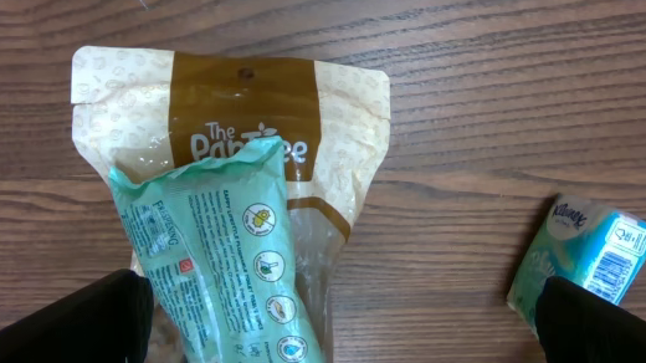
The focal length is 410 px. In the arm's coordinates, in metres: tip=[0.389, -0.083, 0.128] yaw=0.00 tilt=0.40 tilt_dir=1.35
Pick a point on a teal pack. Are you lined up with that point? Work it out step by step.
Teal pack: pixel (591, 248)
Where the gripper would land: (319, 207)
Gap right in the image ≈ 0.132 m
Gap up in the image ≈ -0.018 m
Image right, in the arm's axes = (cos(yaw), sin(yaw)) = (cos(0.00), sin(0.00)) = (1.000, 0.000)
Image up, in the arm's axes = (-sin(yaw), cos(yaw)) = (0.000, 1.000)
Move = gap right × image right + gap up × image up = 0.132 × (1.000, 0.000) + (-0.018) × (0.000, 1.000) = (0.132, -0.018) m
Target = tip + move = (0.389, -0.083) + (0.132, -0.018) = (0.521, -0.101) m
Length of the move = √(0.132² + (-0.018)²) = 0.133 m
Lined up (within 0.02 m)? 0.133 ≥ 0.02, so no
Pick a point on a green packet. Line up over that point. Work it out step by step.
Green packet: pixel (205, 218)
Where the gripper would land: (319, 207)
Gap right in the image ≈ -0.046 m
Gap up in the image ≈ 0.003 m
Image right, in the arm's axes = (cos(yaw), sin(yaw)) = (cos(0.00), sin(0.00)) = (1.000, 0.000)
Image up, in the arm's axes = (-sin(yaw), cos(yaw)) = (0.000, 1.000)
Move = gap right × image right + gap up × image up = -0.046 × (1.000, 0.000) + 0.003 × (0.000, 1.000) = (-0.046, 0.003) m
Target = tip + move = (0.389, -0.083) + (-0.046, 0.003) = (0.343, -0.080) m
Length of the move = √((-0.046)² + 0.003²) = 0.046 m
Lined up before the move (within 0.02 m)? 0.046 ≥ 0.02, so no
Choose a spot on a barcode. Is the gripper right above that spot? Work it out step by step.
Barcode: pixel (608, 281)
Where the gripper would land: (319, 207)
Gap right in the image ≈ 0.137 m
Gap up in the image ≈ -0.033 m
Image right, in the arm's axes = (cos(yaw), sin(yaw)) = (cos(0.00), sin(0.00)) = (1.000, 0.000)
Image up, in the arm's axes = (-sin(yaw), cos(yaw)) = (0.000, 1.000)
Move = gap right × image right + gap up × image up = 0.137 × (1.000, 0.000) + (-0.033) × (0.000, 1.000) = (0.137, -0.033) m
Target = tip + move = (0.389, -0.083) + (0.137, -0.033) = (0.526, -0.116) m
Length of the move = √(0.137² + (-0.033)²) = 0.141 m
Lined up (within 0.02 m)? 0.141 ≥ 0.02, so no
